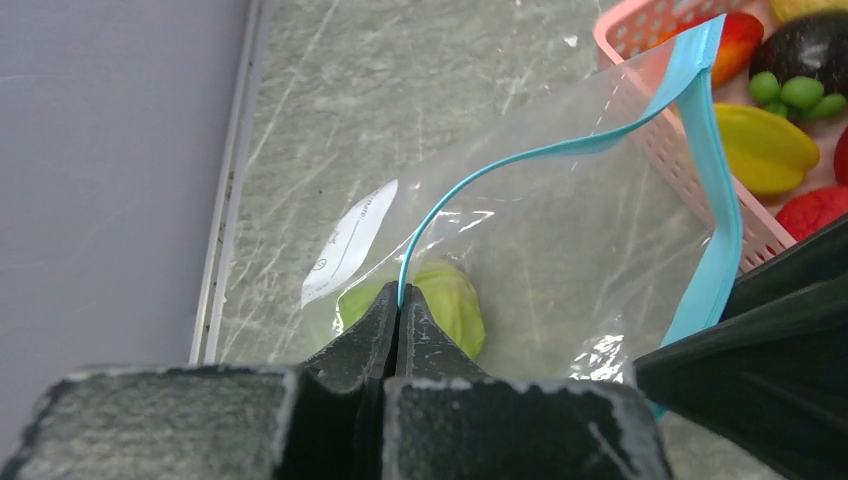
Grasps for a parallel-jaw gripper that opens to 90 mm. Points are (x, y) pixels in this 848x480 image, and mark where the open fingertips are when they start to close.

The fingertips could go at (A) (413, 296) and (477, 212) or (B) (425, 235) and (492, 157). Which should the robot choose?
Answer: B

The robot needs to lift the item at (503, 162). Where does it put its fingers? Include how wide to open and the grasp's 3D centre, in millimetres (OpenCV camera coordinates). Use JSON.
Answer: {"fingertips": [[459, 176], [481, 199]], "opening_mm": 29, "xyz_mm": [40, -45, 359]}

